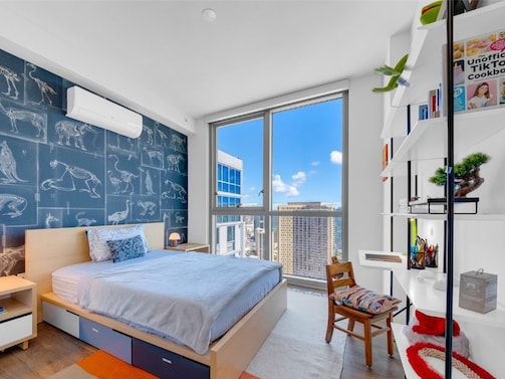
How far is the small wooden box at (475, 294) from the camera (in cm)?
89.7
